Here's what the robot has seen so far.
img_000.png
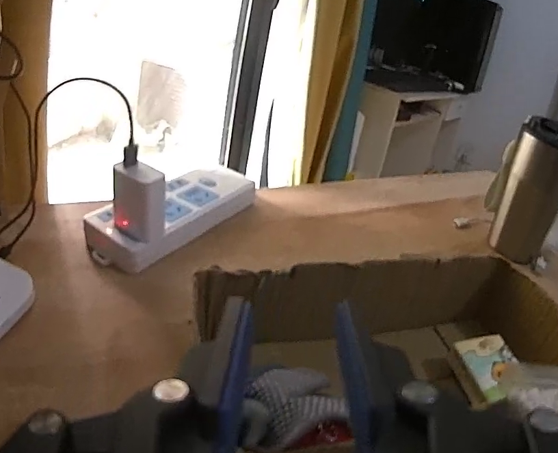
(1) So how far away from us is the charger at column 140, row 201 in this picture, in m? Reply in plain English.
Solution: In this image, the depth of the charger at column 140, row 201 is roughly 0.3 metres.
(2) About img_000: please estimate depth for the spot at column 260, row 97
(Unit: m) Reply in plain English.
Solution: The distance from the camera to the spot at column 260, row 97 is 1.3 metres.
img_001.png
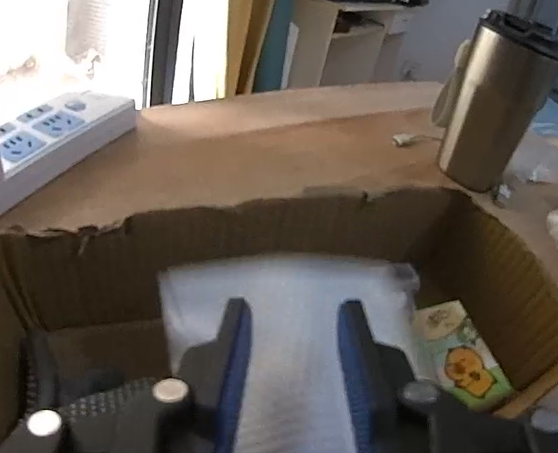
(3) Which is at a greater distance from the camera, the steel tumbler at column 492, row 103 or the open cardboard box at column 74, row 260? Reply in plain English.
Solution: Of the pair the steel tumbler at column 492, row 103 and the open cardboard box at column 74, row 260, the one farther out is the steel tumbler.
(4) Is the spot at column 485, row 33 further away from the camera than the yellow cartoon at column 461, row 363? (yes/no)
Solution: Yes
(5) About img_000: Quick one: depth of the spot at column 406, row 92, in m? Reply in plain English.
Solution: The camera sees the spot at column 406, row 92 at a depth of 1.3 metres.
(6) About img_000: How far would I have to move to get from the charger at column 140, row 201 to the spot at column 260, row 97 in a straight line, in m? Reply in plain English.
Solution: The 3D distance between the charger at column 140, row 201 and the spot at column 260, row 97 comes to 1.1 metres.
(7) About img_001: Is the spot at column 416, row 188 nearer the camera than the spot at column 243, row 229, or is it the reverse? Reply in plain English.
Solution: Of the spot at column 416, row 188 and the spot at column 243, row 229, nearest the camera position is the spot at column 243, row 229.
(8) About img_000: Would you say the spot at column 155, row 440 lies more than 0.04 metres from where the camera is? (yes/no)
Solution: Yes
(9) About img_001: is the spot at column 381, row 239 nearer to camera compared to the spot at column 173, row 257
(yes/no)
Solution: No
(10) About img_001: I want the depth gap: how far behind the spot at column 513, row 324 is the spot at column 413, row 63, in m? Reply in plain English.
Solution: With the spot at column 513, row 324 set to zero depth, the spot at column 413, row 63 sits at 1.8 metres.
